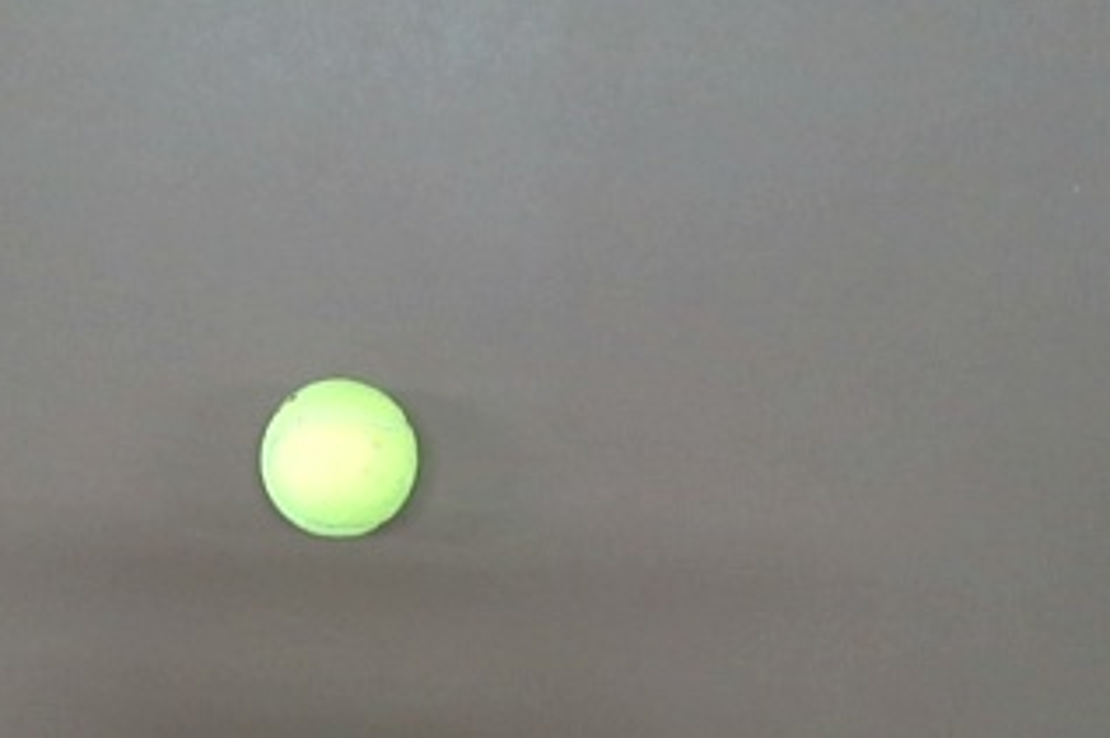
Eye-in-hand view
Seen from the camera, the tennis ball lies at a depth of 21.8 inches.
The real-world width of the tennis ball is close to 2.5 inches.
